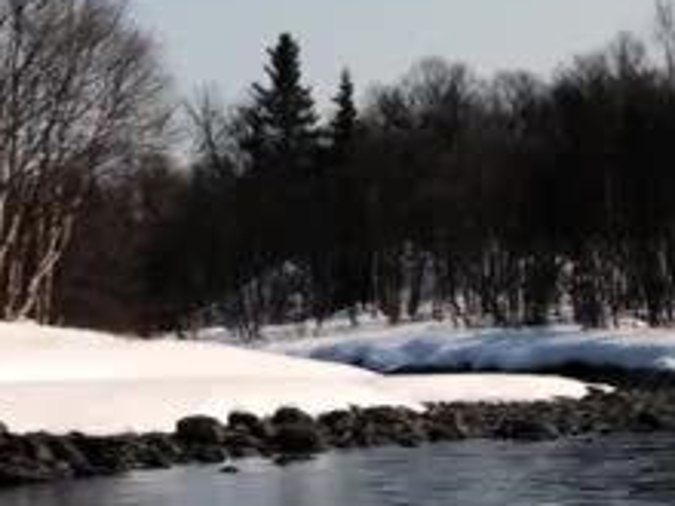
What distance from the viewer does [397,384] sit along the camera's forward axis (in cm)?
3876

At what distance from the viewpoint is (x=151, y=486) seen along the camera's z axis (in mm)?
25172

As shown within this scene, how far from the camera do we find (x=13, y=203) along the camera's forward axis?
50.6m

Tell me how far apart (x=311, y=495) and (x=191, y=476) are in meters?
3.36

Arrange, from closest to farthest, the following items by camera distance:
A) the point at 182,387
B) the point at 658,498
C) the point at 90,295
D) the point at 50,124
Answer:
the point at 658,498
the point at 182,387
the point at 50,124
the point at 90,295

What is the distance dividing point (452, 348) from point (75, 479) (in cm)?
4673

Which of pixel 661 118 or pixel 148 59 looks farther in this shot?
pixel 661 118

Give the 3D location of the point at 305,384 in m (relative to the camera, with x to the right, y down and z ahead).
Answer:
(-0.56, 2.31, 36.21)

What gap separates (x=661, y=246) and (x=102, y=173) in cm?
3335

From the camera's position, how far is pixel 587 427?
3534 centimetres

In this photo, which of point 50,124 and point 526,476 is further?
point 50,124

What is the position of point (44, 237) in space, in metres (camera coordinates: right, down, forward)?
(-8.07, -0.42, 57.15)

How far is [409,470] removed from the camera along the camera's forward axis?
26976 mm

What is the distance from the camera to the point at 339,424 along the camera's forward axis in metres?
33.2

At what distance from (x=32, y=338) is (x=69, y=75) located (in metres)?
14.0

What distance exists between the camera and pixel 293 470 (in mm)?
27275

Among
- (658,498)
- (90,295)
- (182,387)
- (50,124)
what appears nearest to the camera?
(658,498)

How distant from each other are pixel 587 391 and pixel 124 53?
595 inches

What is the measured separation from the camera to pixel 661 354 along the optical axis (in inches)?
2425

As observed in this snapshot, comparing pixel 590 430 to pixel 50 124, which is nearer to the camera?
pixel 590 430

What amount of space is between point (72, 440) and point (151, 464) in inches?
45.5

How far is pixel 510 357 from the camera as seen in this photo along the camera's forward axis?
224 ft

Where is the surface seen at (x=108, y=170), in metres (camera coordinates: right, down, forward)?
(-5.67, -2.05, 51.46)
